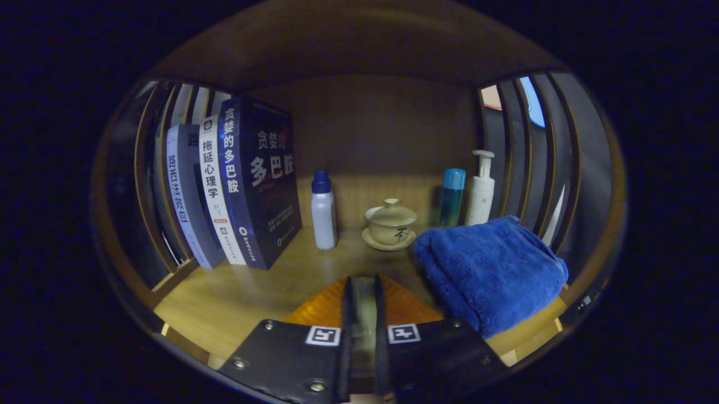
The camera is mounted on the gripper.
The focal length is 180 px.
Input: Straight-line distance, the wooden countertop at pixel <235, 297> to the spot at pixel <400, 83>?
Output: About 48.5 centimetres.
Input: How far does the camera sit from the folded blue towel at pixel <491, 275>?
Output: About 13.1 centimetres.
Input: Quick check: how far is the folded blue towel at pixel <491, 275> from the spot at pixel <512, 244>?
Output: About 8.3 centimetres.
